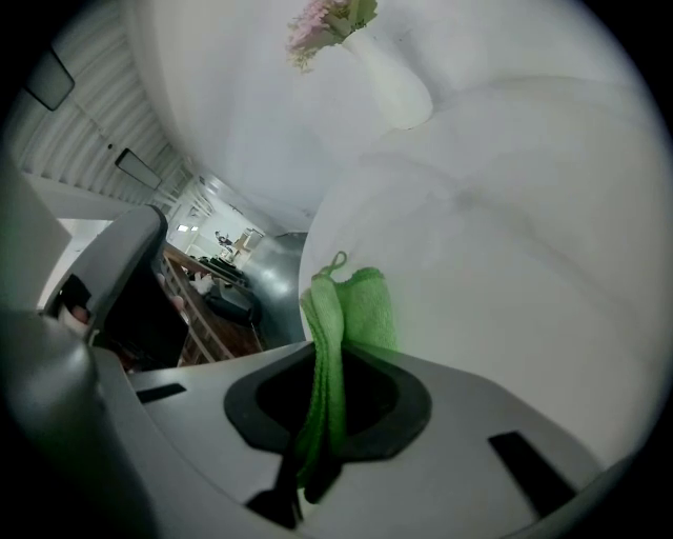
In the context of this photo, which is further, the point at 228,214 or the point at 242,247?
the point at 242,247

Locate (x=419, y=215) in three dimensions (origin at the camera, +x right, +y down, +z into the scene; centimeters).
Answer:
(8.3, -4.8, 13.7)

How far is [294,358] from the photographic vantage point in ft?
0.26

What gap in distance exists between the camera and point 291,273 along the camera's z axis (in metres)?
1.94

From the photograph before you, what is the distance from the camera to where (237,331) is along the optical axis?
145.7 cm

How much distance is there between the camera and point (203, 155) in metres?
1.31

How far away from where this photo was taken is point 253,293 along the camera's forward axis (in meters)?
2.48

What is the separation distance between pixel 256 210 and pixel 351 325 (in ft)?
8.62

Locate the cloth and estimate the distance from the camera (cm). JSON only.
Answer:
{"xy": [351, 305], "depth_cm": 11.3}

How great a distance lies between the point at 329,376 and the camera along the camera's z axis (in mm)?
87

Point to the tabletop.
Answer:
[505, 242]

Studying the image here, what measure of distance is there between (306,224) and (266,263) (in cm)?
134.9

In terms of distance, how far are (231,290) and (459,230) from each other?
228.2 centimetres

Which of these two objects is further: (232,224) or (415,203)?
(232,224)

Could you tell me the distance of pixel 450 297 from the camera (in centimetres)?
8.9

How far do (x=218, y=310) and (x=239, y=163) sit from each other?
1535 millimetres

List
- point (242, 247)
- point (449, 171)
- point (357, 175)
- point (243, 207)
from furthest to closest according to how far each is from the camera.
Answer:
1. point (242, 247)
2. point (243, 207)
3. point (357, 175)
4. point (449, 171)

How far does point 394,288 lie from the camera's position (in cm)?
12.2

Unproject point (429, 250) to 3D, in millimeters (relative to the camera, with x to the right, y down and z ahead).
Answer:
(78, -12, 115)
